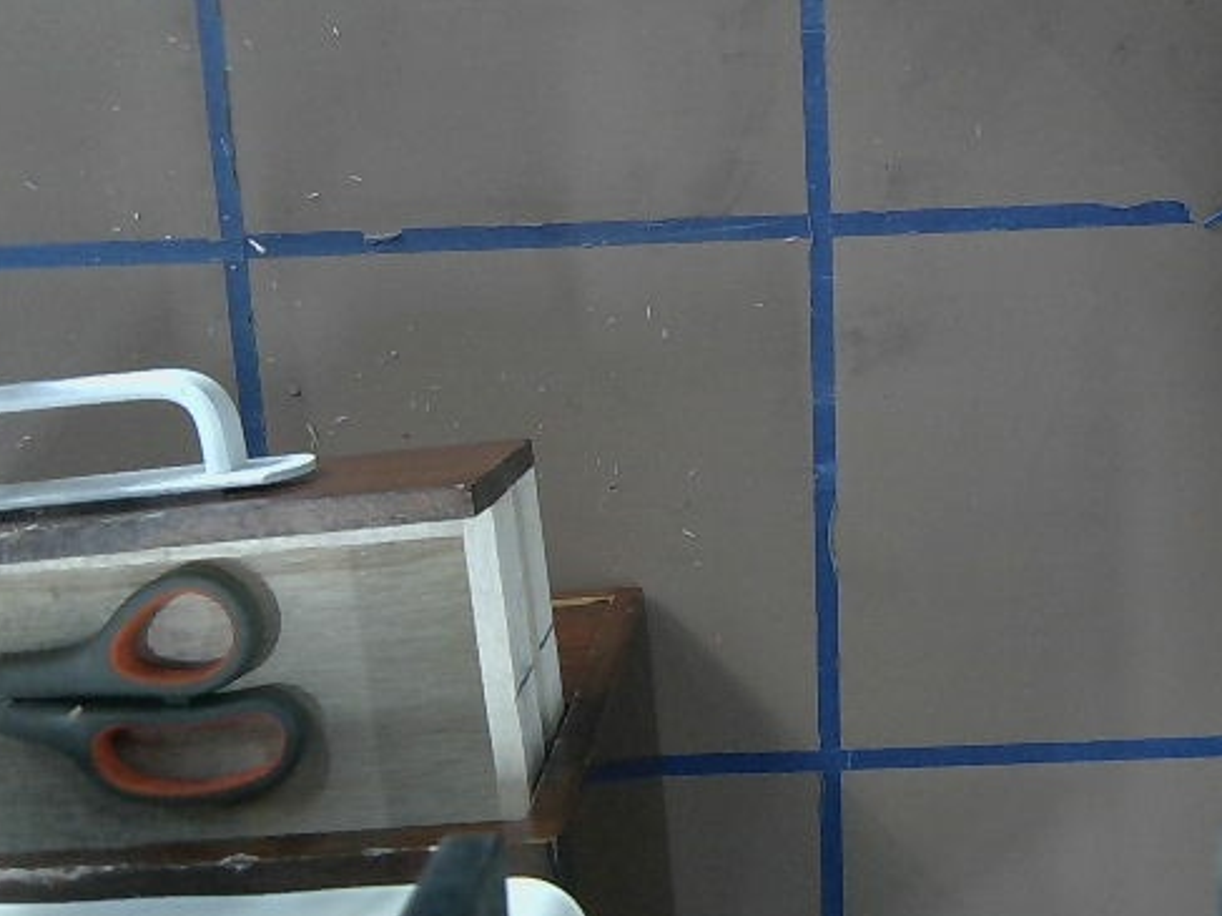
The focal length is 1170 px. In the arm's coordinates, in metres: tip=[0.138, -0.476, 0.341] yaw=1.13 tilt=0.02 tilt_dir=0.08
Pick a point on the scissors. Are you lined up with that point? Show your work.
Scissors: pixel (124, 701)
Spot straight below the gripper: (795, 475)
Offset right in the image ≈ -0.210 m
Offset up in the image ≈ -0.040 m
Image right, in the arm's axes = (cos(yaw), sin(yaw)) = (cos(1.13), sin(1.13)) = (0.427, 0.904)
Image up, in the arm's axes = (-sin(yaw), cos(yaw)) = (-0.904, 0.427)
Move = offset right × image right + offset up × image up = -0.210 × (0.427, 0.904) + (-0.040) × (-0.904, 0.427) = (-0.054, -0.207) m
Target = tip + move = (0.138, -0.476) + (-0.054, -0.207) = (0.084, -0.683) m
Length of the move = √((-0.054)² + (-0.207)²) = 0.214 m
Lined up (within 0.02 m)? 0.214 ≥ 0.02, so no
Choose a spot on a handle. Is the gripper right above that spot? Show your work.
Handle: pixel (224, 746)
Spot straight below the gripper: (795, 475)
Offset right in the image ≈ -0.182 m
Offset up in the image ≈ -0.057 m
Image right, in the arm's axes = (cos(yaw), sin(yaw)) = (cos(1.13), sin(1.13)) = (0.427, 0.904)
Image up, in the arm's axes = (-sin(yaw), cos(yaw)) = (-0.904, 0.427)
Move = offset right × image right + offset up × image up = -0.182 × (0.427, 0.904) + (-0.057) × (-0.904, 0.427) = (-0.026, -0.189) m
Target = tip + move = (0.138, -0.476) + (-0.026, -0.189) = (0.112, -0.665) m
Length of the move = √((-0.026)² + (-0.189)²) = 0.191 m
Lined up (within 0.02 m)? 0.191 ≥ 0.02, so no
